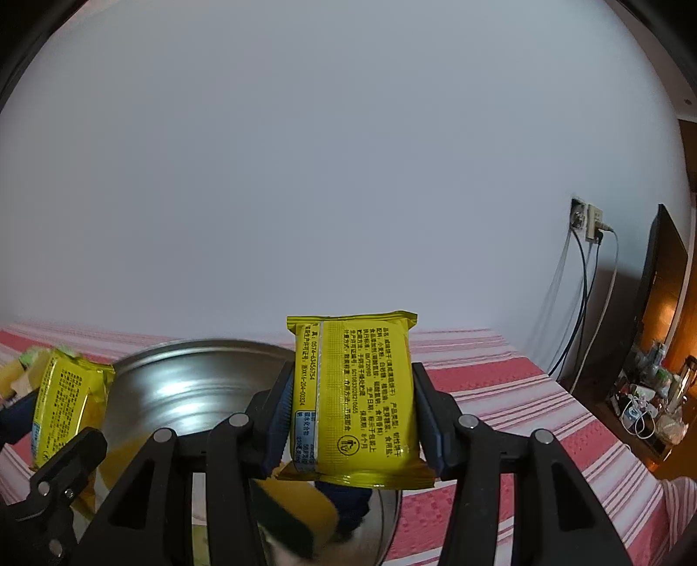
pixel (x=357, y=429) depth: 8.6 centimeters
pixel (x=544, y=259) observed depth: 46.3 centimeters
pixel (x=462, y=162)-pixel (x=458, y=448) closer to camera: pixel (x=458, y=448)
